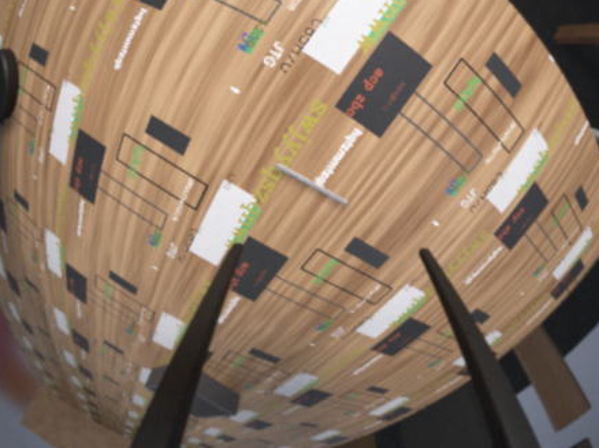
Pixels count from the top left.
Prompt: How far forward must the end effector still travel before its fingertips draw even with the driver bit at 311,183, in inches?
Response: 4 inches

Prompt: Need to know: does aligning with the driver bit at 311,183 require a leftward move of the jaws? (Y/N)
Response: Y

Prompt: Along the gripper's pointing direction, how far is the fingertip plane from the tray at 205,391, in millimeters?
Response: 63 millimeters

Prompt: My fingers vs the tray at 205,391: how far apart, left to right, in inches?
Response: left: 6 inches

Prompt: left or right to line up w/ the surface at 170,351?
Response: left

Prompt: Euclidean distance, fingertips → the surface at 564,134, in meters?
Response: 0.27 meters

